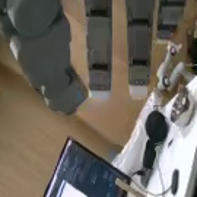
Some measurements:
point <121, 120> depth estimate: 8.0 ft
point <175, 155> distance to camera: 2.3 ft
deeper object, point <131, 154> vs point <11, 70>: point <11, 70>
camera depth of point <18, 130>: 8.8 ft
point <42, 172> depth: 8.5 ft
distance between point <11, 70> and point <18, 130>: 1.9 ft
